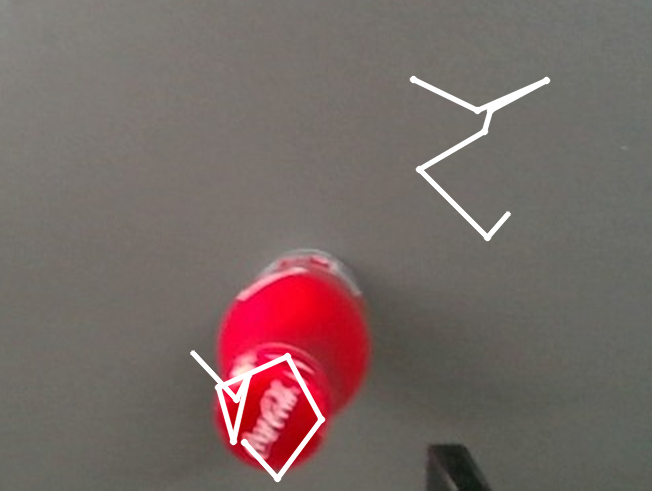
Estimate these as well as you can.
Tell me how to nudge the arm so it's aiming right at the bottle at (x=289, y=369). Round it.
right: 0.02 m / up: 0.01 m
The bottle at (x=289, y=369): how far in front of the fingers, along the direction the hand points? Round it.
0.03 m
